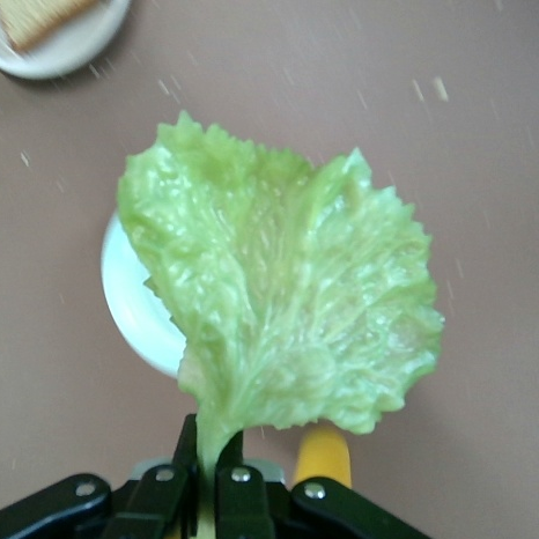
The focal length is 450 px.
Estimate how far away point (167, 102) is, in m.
0.429
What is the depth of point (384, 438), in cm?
42.2
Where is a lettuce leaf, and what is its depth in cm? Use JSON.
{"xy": [285, 265], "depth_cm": 12.9}
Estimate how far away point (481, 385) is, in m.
0.396
